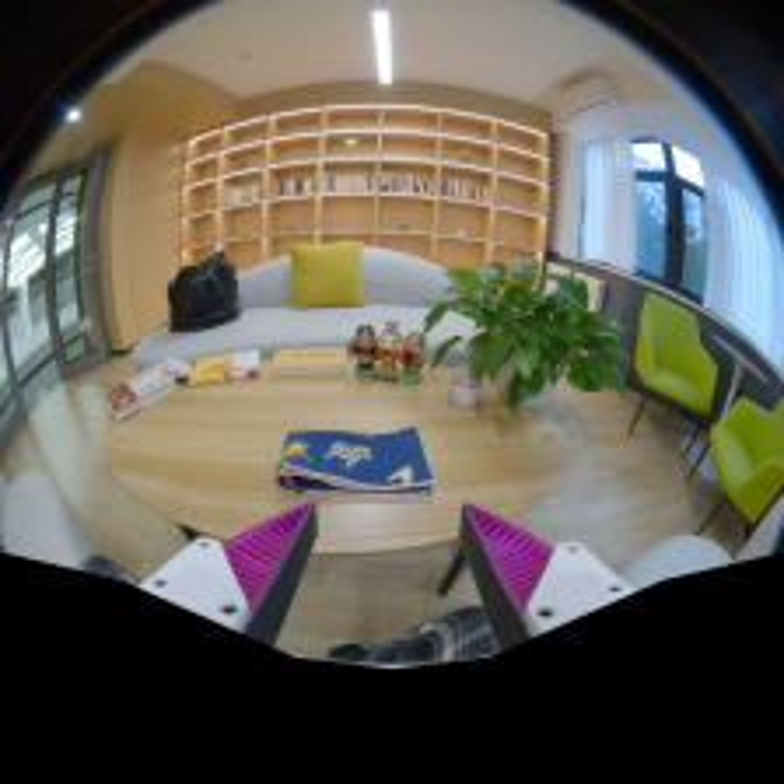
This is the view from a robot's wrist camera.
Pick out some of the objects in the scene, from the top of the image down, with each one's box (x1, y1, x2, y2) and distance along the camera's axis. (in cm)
wooden bookshelf: [182, 105, 550, 270], 255.2 cm
yellow pillow: [290, 242, 368, 308], 153.3 cm
gray sofa: [133, 245, 472, 371], 168.7 cm
black leather bag: [168, 252, 242, 332], 117.2 cm
green potted plant: [424, 259, 626, 413], 50.2 cm
colorful figurine: [374, 322, 402, 374], 75.5 cm
colorful figurine: [346, 326, 378, 374], 76.4 cm
colorful figurine: [402, 332, 427, 374], 74.4 cm
yellow book: [270, 346, 346, 374], 82.1 cm
yellow book: [189, 350, 259, 385], 77.0 cm
white cup: [452, 368, 483, 406], 67.6 cm
magazine: [276, 427, 434, 500], 46.7 cm

